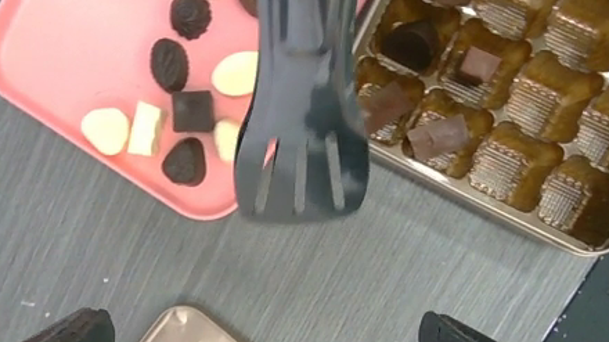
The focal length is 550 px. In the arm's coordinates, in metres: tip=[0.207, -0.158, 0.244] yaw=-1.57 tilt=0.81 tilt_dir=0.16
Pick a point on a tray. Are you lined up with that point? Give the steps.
Tray: at (79, 17)
Going straight down, the gripper lands at: (324, 253)
Offset right in the image ~ -0.172 m
Offset up in the image ~ 0.165 m
Image right, in the arm's axes = (cos(yaw), sin(yaw)) = (cos(-1.57), sin(-1.57)) = (0.001, -1.000)
Image up, in the arm's axes = (-sin(yaw), cos(yaw)) = (1.000, 0.001)
Move = offset right * image right + offset up * image up = -0.172 * (0.001, -1.000) + 0.165 * (1.000, 0.001) = (0.165, 0.172) m
New position = tip + move = (0.207, -0.158) + (0.165, 0.172) = (0.372, 0.014) m
Length of the move = sqrt(0.165**2 + 0.172**2) = 0.238 m
Lined up (within 0.02 m)? 0.238 >= 0.02, so no
